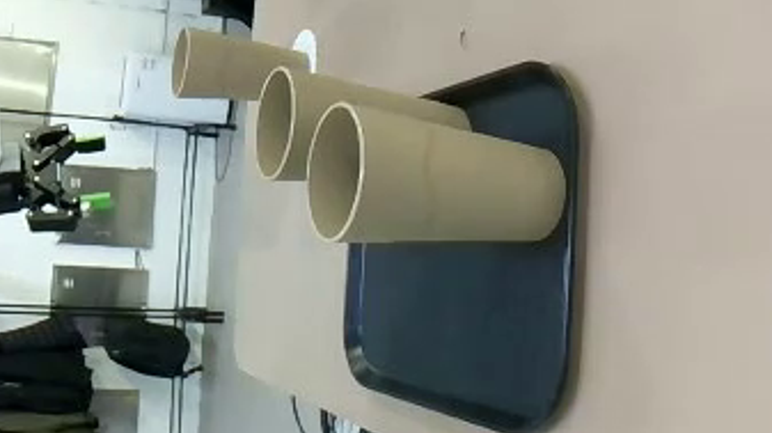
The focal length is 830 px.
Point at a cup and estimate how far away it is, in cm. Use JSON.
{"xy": [392, 177], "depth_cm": 47.8}
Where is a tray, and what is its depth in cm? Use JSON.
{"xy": [459, 331], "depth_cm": 65.7}
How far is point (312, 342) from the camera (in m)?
0.94
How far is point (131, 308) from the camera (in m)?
4.42
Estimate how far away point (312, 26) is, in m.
0.98
